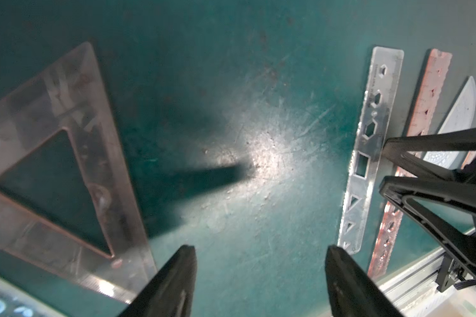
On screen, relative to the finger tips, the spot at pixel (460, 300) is lower.
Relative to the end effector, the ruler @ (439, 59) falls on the right.
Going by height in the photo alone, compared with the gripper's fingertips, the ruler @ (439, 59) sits higher.
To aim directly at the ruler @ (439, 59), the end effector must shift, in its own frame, up.
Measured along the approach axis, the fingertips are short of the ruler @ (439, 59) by 11.3 centimetres.
